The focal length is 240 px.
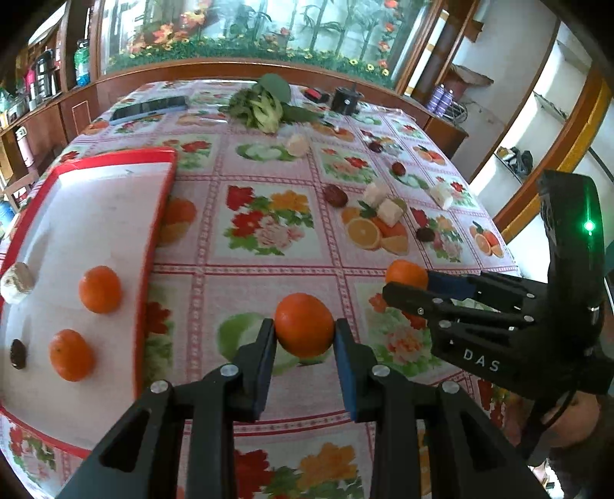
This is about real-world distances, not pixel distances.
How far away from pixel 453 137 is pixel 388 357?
1.726 metres

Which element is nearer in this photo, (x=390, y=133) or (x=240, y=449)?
(x=240, y=449)

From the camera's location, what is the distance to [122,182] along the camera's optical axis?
207mm

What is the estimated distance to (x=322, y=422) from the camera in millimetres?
137

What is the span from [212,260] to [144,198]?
115mm

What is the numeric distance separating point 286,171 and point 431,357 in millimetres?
266

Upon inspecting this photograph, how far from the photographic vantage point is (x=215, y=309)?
0.167 m

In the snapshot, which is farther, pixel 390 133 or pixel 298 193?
pixel 390 133

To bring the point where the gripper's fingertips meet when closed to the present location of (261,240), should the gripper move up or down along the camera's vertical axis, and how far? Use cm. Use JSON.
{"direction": "up", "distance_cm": 5.6}

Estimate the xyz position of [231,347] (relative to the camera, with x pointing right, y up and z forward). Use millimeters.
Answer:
(-51, -59, 155)

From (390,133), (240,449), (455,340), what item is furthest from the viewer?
(390,133)

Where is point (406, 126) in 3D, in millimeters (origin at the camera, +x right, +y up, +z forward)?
(283, 380, 523)

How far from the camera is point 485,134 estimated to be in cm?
104.8

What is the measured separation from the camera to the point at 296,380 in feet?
0.501

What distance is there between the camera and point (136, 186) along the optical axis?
0.685ft

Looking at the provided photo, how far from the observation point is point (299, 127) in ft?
1.209

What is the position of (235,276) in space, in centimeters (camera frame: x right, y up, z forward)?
(-5.6, -1.0, 18.7)

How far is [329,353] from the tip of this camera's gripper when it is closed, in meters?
0.055

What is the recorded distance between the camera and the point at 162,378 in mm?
127

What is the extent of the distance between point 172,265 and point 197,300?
40mm

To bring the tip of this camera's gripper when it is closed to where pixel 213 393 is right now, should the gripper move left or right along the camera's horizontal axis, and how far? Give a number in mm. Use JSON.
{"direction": "left", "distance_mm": 28}

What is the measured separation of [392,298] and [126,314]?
7.92 inches

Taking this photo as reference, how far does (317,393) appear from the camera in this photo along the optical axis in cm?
15.0

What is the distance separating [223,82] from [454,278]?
2.130ft

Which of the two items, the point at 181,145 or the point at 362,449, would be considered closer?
the point at 362,449

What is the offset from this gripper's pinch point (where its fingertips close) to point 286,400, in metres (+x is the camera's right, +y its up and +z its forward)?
(-0.012, -0.059, 0.012)

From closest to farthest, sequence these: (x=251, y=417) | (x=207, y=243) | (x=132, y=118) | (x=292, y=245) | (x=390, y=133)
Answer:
(x=251, y=417) → (x=207, y=243) → (x=292, y=245) → (x=132, y=118) → (x=390, y=133)
